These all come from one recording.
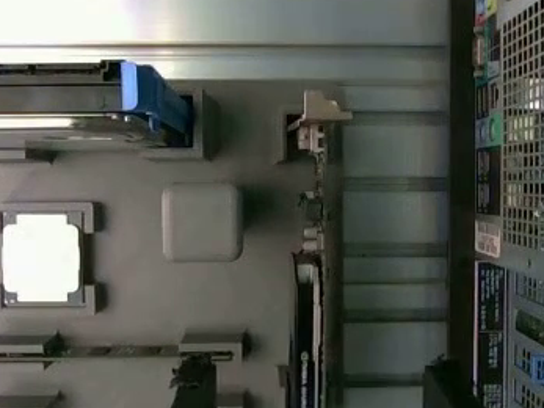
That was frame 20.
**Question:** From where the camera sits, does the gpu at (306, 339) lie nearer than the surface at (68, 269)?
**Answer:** Yep.

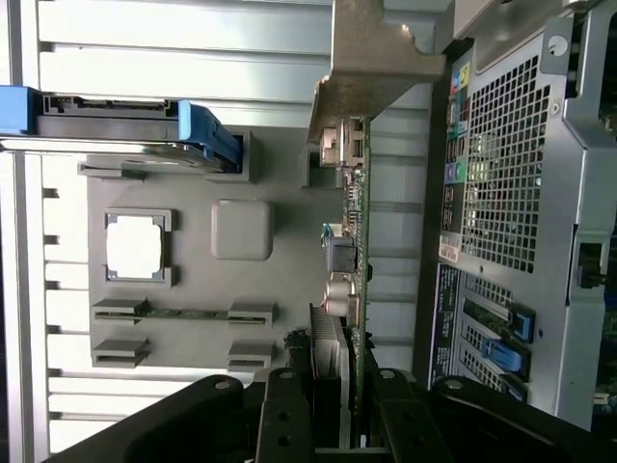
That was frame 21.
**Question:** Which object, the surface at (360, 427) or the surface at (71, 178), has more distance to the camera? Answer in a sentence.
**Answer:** The more distant is the surface at (71, 178).

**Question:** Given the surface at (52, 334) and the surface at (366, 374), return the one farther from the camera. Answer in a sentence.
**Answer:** The surface at (52, 334) is further.

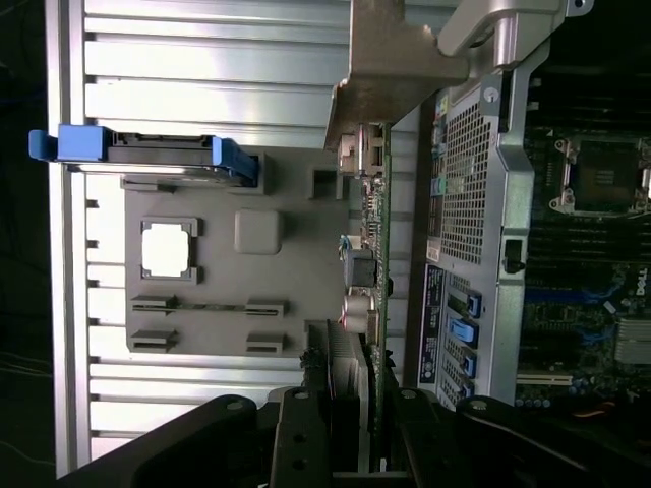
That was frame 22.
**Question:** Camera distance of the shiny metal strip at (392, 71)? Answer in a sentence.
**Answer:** It's 0.080 metres away.

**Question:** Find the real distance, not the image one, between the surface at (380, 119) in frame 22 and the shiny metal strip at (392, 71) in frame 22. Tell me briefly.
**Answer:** roughly 0.030 metres

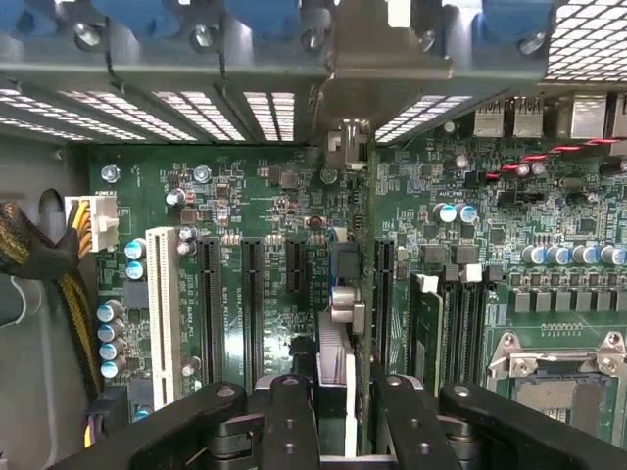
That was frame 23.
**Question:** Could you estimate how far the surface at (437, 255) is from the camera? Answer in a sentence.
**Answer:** It's about 0.183 metres away.

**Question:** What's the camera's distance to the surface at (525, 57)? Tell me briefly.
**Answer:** About 0.073 metres from the camera.

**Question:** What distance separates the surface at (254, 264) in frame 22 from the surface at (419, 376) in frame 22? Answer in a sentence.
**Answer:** I'd say 0.197 metres.

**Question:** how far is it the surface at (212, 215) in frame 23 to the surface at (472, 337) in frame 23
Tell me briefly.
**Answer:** Roughly 0.139 metres in a straight line.

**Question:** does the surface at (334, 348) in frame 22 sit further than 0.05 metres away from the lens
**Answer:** Yep.

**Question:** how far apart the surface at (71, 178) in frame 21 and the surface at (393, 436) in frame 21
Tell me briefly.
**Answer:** ~0.339 metres

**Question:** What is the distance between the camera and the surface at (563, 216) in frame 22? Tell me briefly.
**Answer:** Looks like 0.380 metres.

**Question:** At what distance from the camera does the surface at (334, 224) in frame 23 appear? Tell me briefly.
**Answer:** 0.184 metres, roughly.

